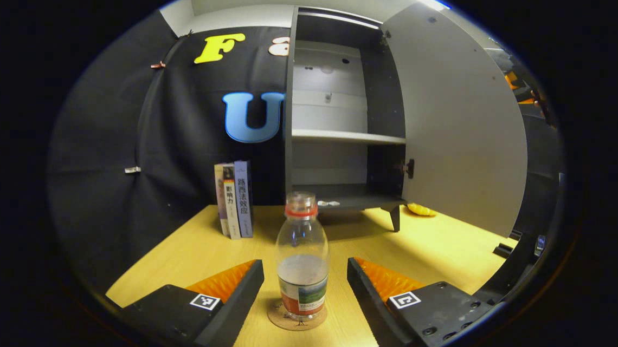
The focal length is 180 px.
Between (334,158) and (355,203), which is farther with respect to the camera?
(334,158)

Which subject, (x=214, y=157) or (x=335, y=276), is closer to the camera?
(x=335, y=276)

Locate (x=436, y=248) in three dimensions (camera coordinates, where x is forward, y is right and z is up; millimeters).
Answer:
(368, 386, -250)

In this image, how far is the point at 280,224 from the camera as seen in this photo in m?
0.597

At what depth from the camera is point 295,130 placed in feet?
1.307

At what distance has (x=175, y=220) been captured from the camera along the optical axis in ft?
2.346

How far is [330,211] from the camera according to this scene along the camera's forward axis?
1.466 feet

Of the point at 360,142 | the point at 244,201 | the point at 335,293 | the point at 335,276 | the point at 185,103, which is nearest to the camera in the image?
the point at 335,293

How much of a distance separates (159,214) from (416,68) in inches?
52.74

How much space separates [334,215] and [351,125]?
0.438 m

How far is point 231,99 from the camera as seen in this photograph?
2.401 feet

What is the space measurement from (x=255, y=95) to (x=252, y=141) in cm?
27.5

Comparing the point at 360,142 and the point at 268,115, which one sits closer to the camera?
the point at 360,142

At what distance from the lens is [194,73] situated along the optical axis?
0.642m

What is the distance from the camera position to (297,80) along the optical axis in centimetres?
64.3

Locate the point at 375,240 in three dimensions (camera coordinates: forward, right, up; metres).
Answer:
(0.465, 0.205, -0.230)

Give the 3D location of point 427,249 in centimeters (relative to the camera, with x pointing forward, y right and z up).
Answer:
(37.6, 35.5, -24.8)

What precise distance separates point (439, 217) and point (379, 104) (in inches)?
24.69

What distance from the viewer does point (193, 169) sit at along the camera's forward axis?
0.718 m

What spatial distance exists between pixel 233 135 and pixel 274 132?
7.84 inches

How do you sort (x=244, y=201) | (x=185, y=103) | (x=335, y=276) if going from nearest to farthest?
(x=335, y=276) < (x=244, y=201) < (x=185, y=103)

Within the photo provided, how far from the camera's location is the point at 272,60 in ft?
2.498

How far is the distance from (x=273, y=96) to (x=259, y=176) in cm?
46.4
